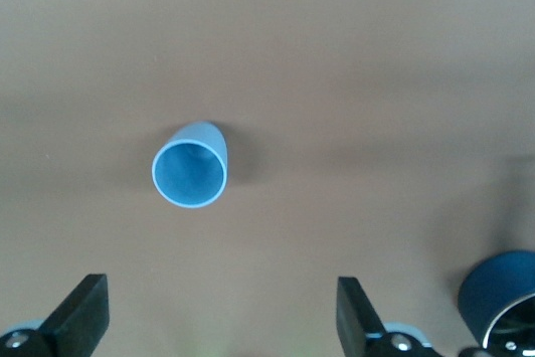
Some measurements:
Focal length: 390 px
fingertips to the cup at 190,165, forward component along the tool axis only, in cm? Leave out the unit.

33.8

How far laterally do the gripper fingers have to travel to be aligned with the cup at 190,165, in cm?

6.5 to the left

